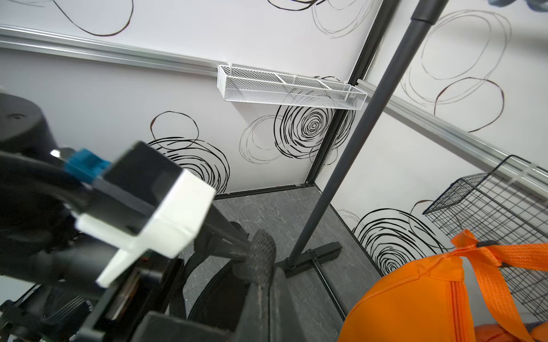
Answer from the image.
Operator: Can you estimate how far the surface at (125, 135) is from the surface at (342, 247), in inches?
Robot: 27.1 inches.
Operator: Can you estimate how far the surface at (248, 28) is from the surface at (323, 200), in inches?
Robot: 16.3 inches.
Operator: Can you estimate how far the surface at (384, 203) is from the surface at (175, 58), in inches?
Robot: 27.8 inches.
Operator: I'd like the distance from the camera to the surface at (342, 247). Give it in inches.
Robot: 23.6 inches.
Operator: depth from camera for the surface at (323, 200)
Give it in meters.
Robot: 0.378 meters.
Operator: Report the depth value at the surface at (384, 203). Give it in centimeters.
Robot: 63.3 centimeters.
